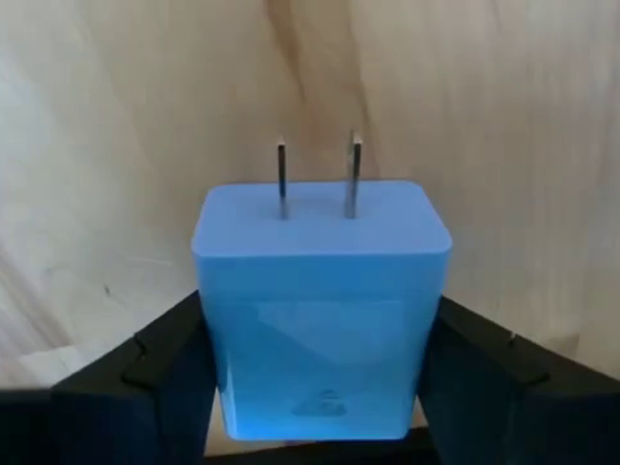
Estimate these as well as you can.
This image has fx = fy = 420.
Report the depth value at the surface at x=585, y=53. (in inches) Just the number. 3.2
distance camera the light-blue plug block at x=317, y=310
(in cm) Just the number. 7.9
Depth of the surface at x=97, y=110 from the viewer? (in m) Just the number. 0.083
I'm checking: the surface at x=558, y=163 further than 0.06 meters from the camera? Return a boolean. True
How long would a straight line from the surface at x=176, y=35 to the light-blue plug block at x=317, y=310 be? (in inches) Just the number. 2.3
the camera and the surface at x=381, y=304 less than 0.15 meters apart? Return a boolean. True
